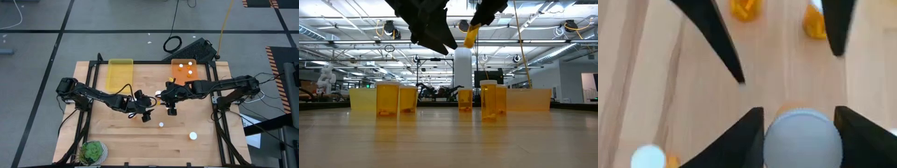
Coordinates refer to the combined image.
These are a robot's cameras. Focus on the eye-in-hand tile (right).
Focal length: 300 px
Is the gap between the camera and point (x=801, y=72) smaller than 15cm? No
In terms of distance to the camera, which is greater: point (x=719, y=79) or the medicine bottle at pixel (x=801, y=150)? point (x=719, y=79)
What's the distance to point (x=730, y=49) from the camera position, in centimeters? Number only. 16
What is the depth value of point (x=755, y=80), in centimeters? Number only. 32
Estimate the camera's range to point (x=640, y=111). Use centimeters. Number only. 32
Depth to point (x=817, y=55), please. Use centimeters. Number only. 33
